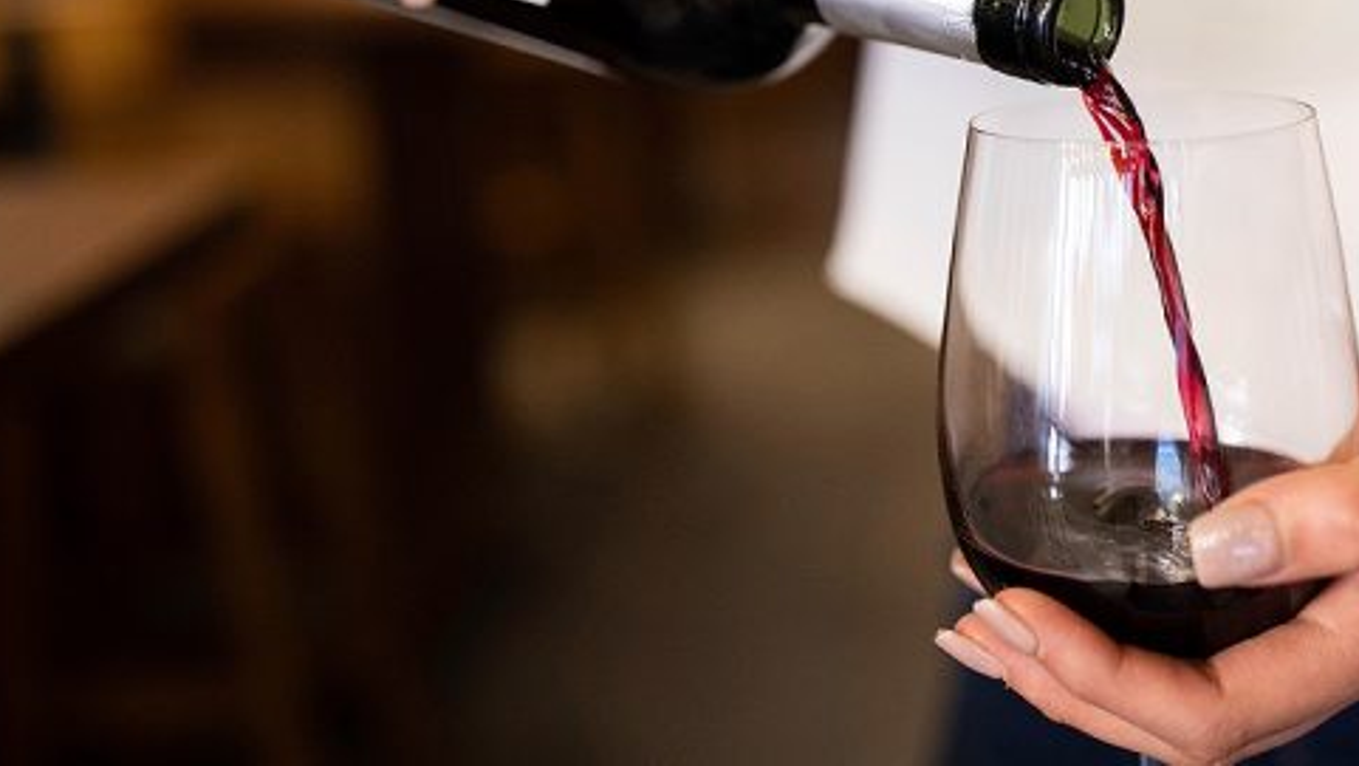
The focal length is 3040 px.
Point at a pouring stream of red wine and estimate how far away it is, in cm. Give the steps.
Pixel: (1168, 272)
Edge pixels: (1106, 69), (1219, 498)
Size in the image = sqrt((1219 - 1106)^2 + (498 - 69)^2) = 444 px
Real size ≈ 8.8 cm
Distance from the camera = focal length * real size / size in the image = 3040 * 8.8 / 444 = 60.3 cm
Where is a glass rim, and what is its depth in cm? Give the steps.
Pixel: (1151, 111)
Edge pixels: (970, 125), (1315, 111)
Size in the image = sqrt((1315 - 970)^2 + (125 - 111)^2) = 345 px
Real size ≈ 7.1 cm
Distance from the camera = focal length * real size / size in the image = 3040 * 7.1 / 345 = 62.6 cm
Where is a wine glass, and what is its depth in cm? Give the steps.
Pixel: (1117, 366)
Edge pixels: (1106, 631), (1173, 94)
Size in the image = sqrt((1173 - 1106)^2 + (631 - 94)^2) = 541 px
Real size ≈ 10.6 cm
Distance from the camera = focal length * real size / size in the image = 3040 * 10.6 / 541 = 59.6 cm
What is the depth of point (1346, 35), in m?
0.76
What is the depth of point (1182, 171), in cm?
58.6
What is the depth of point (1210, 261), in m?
0.59
